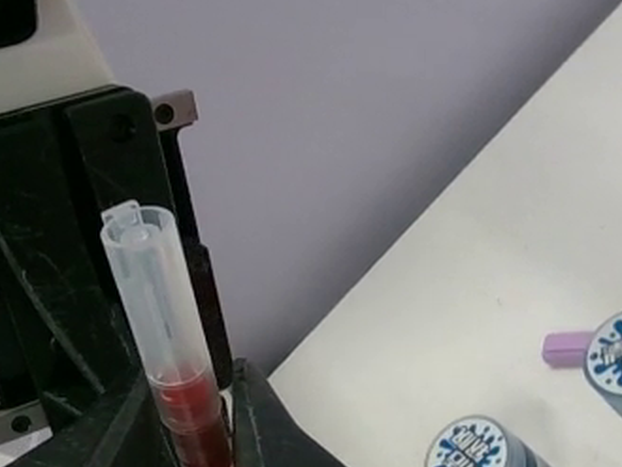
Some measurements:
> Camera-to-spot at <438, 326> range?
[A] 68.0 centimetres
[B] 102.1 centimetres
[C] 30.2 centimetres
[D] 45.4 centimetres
A
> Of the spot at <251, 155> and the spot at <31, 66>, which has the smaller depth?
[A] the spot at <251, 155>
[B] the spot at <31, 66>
B
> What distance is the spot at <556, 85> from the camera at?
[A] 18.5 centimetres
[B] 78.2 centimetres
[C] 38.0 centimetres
B
